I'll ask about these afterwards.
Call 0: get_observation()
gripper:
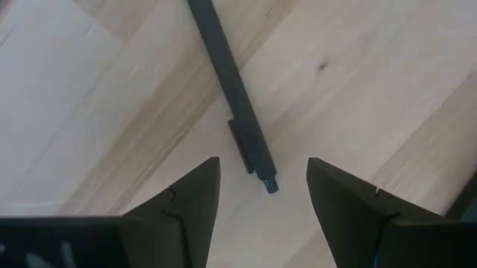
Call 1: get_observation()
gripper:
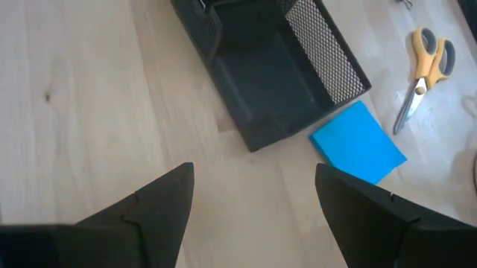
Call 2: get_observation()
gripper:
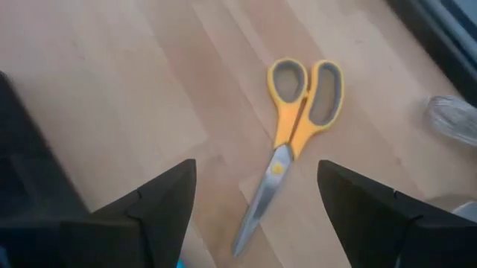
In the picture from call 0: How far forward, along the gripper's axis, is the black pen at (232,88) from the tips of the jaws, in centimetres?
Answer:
Approx. 1.6cm
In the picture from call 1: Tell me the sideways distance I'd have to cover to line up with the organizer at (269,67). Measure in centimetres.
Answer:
Right by 1.9cm
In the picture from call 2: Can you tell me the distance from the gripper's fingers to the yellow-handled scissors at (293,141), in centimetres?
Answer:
Approx. 11.7cm
